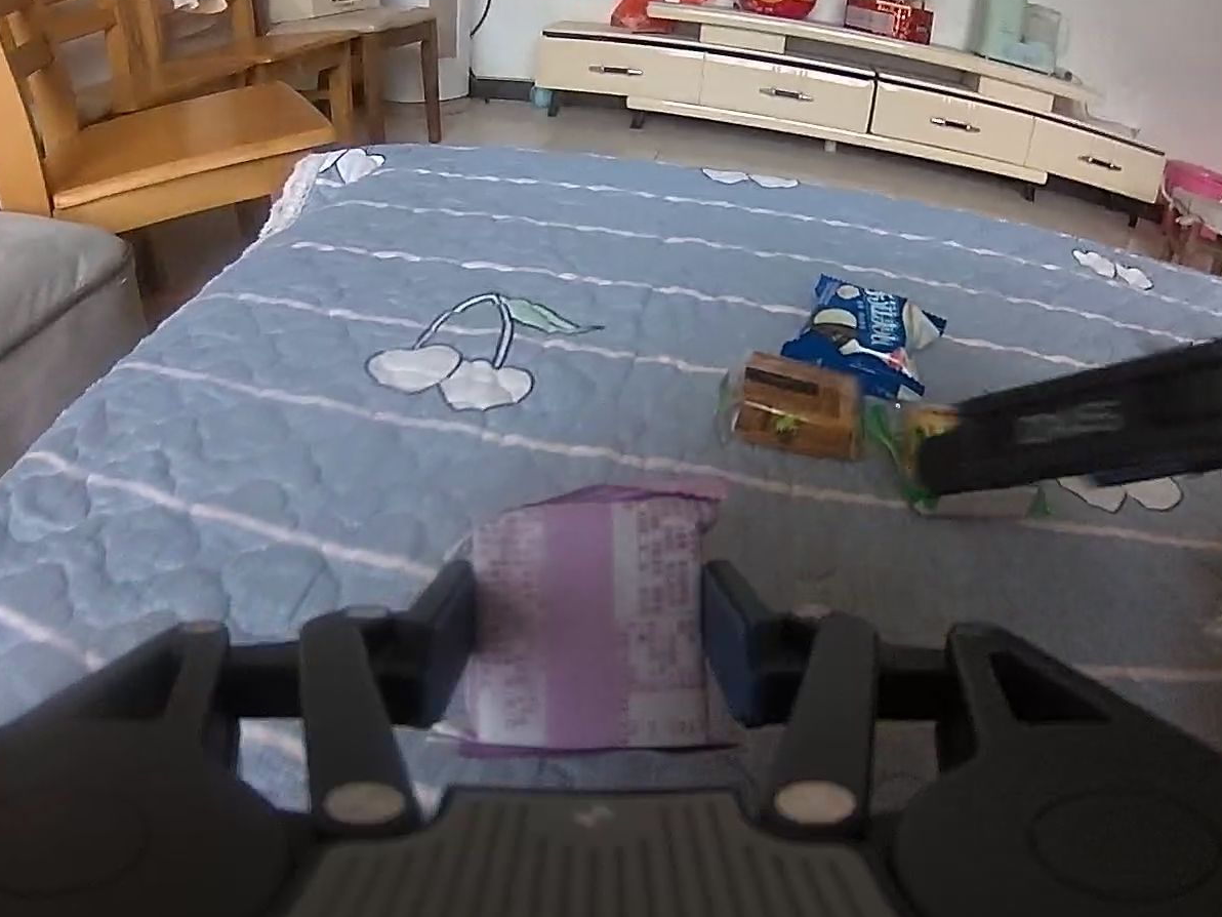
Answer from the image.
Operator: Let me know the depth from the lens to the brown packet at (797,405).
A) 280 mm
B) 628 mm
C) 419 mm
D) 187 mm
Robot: A)
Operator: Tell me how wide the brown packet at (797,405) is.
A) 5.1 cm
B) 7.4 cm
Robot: A)
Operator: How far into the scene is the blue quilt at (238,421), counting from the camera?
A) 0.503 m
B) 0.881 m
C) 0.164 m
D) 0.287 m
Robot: D)
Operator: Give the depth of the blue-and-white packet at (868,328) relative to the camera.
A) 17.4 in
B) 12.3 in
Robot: B)
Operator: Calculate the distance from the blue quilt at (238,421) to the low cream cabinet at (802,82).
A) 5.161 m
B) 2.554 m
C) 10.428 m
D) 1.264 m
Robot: B)
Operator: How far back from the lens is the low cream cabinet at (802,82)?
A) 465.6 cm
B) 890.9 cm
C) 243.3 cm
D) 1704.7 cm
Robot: C)
